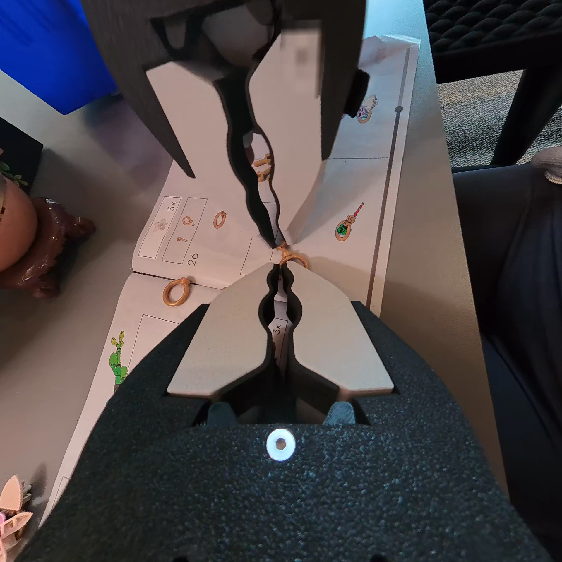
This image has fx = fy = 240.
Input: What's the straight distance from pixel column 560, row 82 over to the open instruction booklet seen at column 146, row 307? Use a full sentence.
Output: In the real scene, pixel column 560, row 82 and the open instruction booklet seen at column 146, row 307 are separated by 18.1 in, point to point.
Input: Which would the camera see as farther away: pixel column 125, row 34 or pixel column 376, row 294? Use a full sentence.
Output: From the camera's viewpoint, the farther of pixel column 125, row 34 and pixel column 376, row 294 is pixel column 376, row 294.
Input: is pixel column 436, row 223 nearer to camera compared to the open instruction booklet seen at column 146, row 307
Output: Yes.
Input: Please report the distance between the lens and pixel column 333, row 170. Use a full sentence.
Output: The distance between the lens and pixel column 333, row 170 is 6.1 in.
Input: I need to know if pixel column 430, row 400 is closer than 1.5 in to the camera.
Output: No.
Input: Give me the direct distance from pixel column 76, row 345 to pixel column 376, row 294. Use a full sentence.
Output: Measured in 3D, the distance from pixel column 76, row 345 to pixel column 376, row 294 is 8.4 in.
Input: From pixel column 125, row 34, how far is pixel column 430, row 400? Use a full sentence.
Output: Pixel column 430, row 400 lies at a distance from pixel column 125, row 34 of about 5.9 in.
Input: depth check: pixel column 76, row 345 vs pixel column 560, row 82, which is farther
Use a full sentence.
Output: Measured from the camera, the farther of pixel column 76, row 345 and pixel column 560, row 82 is pixel column 560, row 82.
